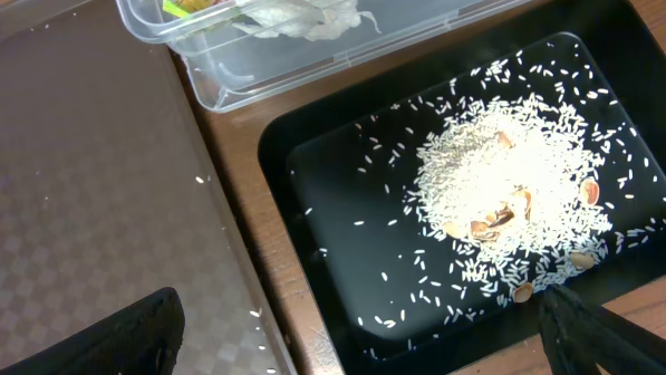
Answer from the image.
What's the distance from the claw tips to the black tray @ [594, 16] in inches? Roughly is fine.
Approx. 11 in.
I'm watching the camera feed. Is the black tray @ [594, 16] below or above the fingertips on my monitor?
Above.
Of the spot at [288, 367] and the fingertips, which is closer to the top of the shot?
The fingertips.
